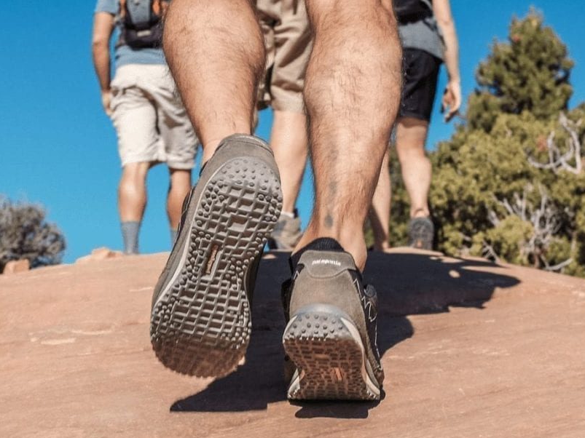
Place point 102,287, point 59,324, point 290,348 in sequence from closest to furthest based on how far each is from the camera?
point 290,348
point 59,324
point 102,287

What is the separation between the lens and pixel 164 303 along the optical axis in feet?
4.74

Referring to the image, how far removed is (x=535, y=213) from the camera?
42.9 feet

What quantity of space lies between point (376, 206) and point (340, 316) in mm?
3894

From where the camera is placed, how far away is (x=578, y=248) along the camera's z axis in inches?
491

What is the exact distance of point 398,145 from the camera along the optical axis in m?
5.93

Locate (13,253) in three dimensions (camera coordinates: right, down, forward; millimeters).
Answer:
(-6796, 847, 21646)

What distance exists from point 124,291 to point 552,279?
63.0 inches

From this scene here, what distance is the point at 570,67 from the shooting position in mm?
23105

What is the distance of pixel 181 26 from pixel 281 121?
7.04 ft

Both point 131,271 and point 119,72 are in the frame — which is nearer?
point 131,271

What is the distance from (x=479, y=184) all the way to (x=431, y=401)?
12.0 m

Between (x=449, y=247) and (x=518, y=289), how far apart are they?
10.6m

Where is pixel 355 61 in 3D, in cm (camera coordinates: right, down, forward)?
(12, -31, 177)

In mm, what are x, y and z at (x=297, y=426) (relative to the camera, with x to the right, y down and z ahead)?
(7, 359, 1585)

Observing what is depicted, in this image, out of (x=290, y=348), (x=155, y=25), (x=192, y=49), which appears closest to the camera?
(x=290, y=348)

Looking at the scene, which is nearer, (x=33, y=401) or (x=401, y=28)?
(x=33, y=401)

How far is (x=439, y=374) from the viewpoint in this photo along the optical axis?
1.94m

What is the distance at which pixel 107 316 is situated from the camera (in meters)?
2.78

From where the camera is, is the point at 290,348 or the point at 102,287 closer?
the point at 290,348

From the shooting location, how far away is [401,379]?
6.23 feet

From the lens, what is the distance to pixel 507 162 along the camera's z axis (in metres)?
13.2

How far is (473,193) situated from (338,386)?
1197cm
